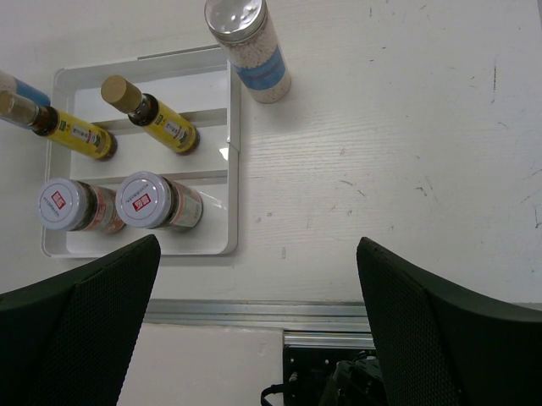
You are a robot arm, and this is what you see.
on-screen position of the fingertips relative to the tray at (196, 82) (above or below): Below.
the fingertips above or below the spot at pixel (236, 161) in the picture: Below.
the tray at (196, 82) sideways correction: 10.0 cm to the left.
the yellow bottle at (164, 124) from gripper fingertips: 27.0 cm.
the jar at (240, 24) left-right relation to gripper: Left.
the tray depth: 46.2 cm.
